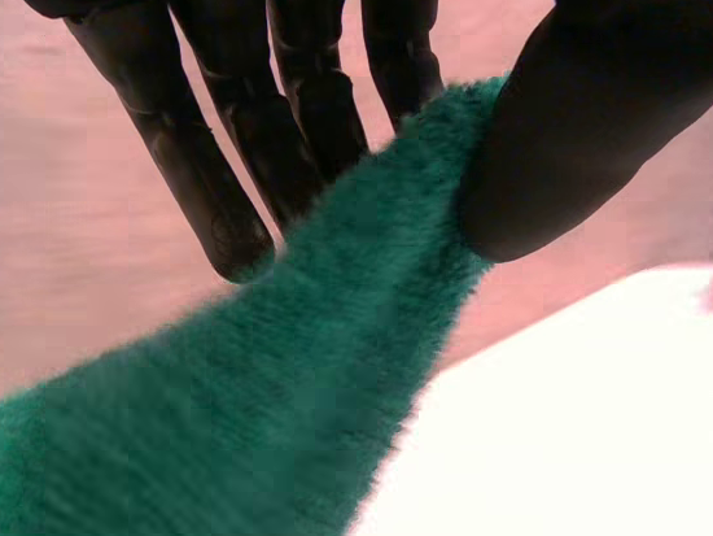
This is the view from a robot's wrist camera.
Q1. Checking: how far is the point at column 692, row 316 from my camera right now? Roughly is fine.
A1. 58 centimetres from the camera.

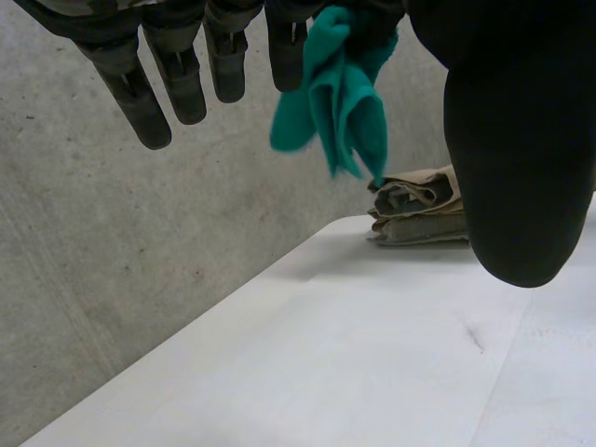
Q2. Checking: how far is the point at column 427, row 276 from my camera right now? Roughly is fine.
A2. 54 centimetres from the camera.

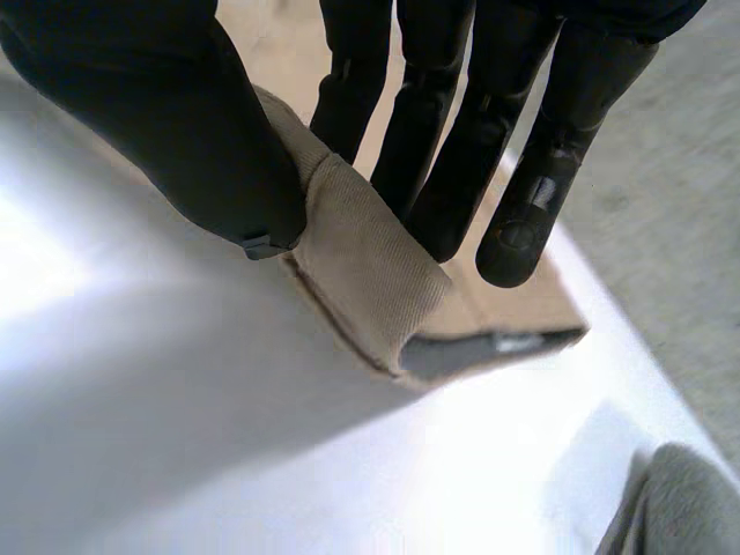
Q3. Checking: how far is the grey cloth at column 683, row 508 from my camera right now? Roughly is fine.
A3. 30 centimetres from the camera.

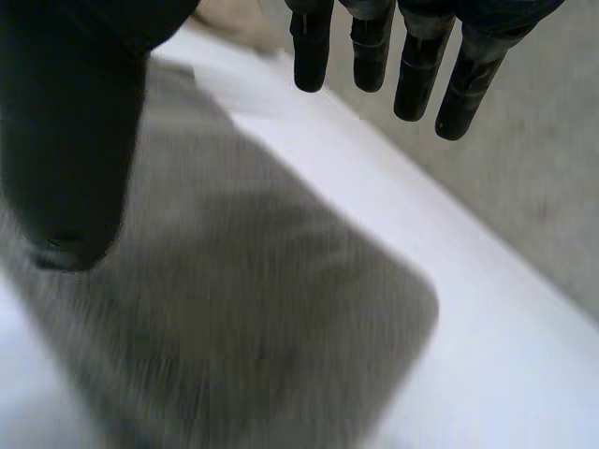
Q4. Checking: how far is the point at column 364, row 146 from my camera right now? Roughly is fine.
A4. 56 centimetres from the camera.

